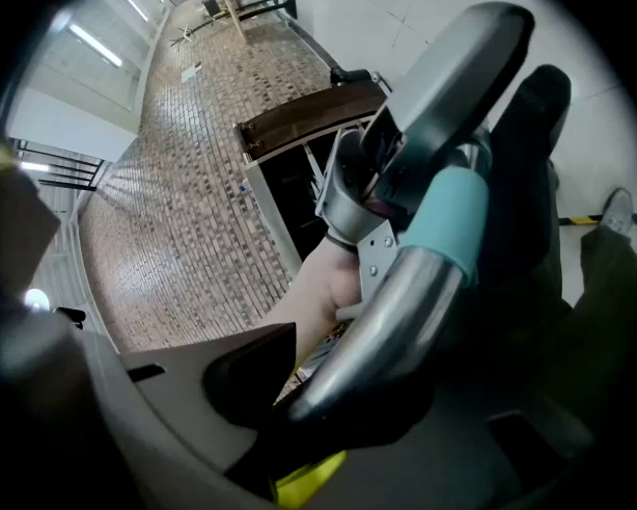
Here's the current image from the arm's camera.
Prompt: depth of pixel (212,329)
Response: 1315 millimetres

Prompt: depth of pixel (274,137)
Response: 619 millimetres

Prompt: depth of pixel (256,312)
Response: 1264 millimetres

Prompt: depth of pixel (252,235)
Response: 1142 millimetres

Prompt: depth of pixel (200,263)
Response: 1182 millimetres

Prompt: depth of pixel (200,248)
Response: 1157 millimetres

